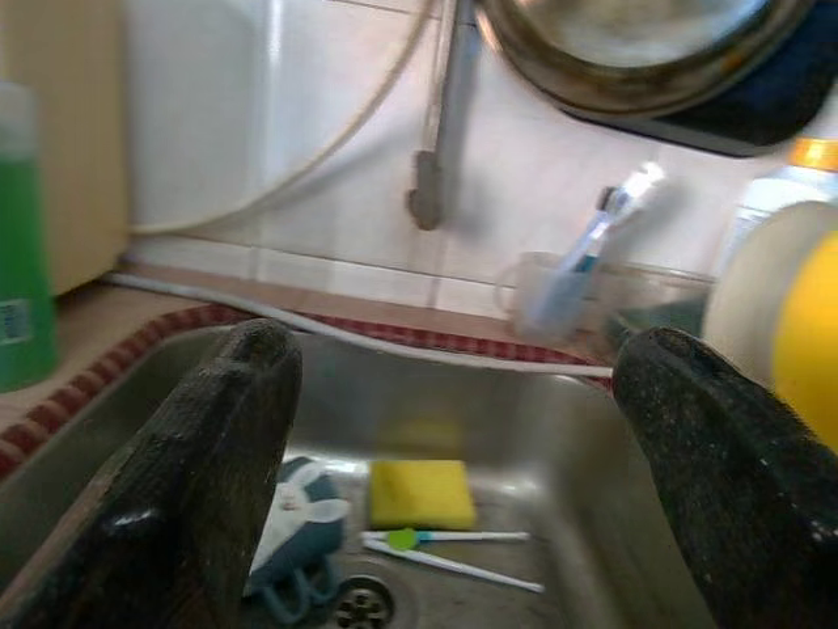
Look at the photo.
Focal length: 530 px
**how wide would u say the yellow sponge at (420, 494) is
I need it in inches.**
About 2.5 inches.

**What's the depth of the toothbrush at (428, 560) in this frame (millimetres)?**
Close to 440 millimetres.

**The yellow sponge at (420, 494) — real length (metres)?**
It's about 0.090 metres long.

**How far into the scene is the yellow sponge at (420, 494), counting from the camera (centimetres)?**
Around 48.2 centimetres.

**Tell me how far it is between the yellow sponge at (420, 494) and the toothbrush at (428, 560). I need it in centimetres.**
They're about 5.9 centimetres apart.

